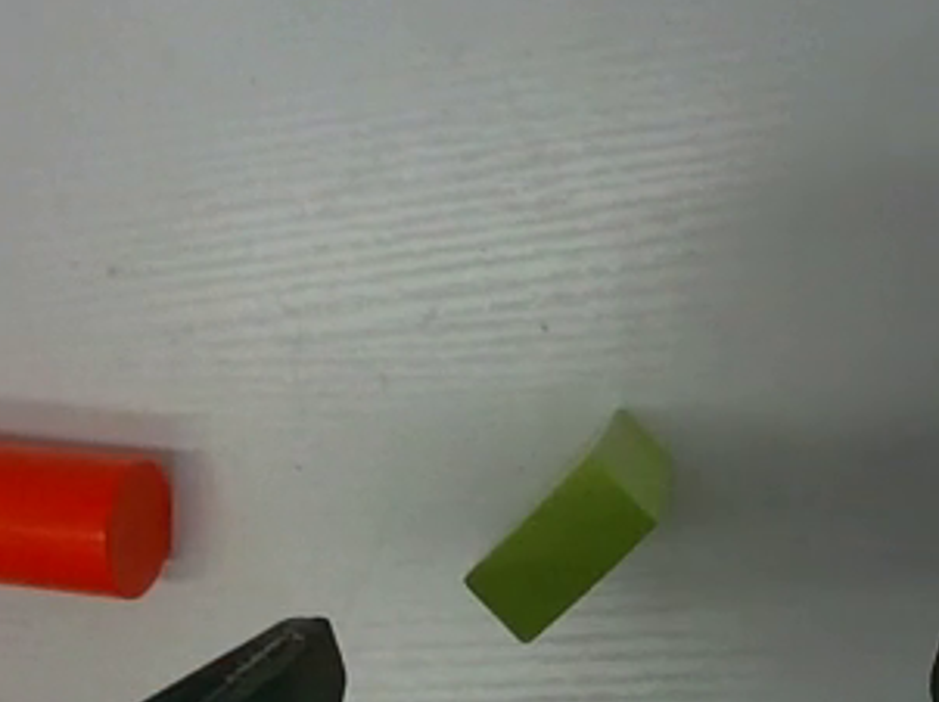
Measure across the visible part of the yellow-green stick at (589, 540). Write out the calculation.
Physical size ≈ 1.3 cm
Endpoints: (544, 498), (615, 563)
Size in pixels = √((615 − 544)² + (563 − 498)²) = 96 px
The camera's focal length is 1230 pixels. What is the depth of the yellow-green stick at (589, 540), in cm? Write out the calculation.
Depth = focal length × physical size ÷ size in pixels = 1230 × 1.3 ÷ 96 = 16.7 cm
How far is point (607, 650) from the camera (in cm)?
21.6
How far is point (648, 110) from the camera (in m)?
0.20
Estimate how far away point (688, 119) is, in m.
0.20
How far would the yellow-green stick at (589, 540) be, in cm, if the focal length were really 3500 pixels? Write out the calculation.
Depth = focal length × physical size ÷ size in pixels = 3500 × 1.3 ÷ 96 = 47.4 cm
